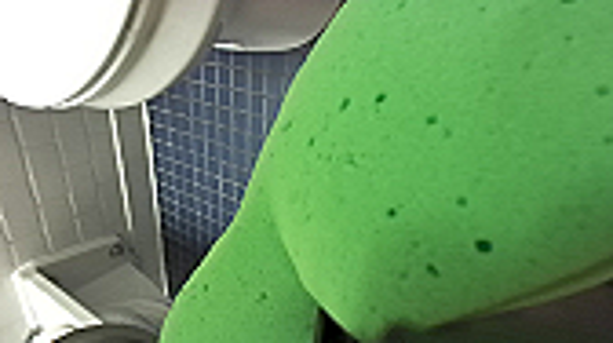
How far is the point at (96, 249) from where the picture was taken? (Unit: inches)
38.4
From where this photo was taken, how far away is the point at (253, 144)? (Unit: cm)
82.4
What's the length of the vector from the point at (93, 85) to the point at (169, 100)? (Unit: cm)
63.9
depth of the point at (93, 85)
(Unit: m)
0.345
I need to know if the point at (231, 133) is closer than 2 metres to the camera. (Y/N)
Y
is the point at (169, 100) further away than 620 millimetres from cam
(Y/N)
Y
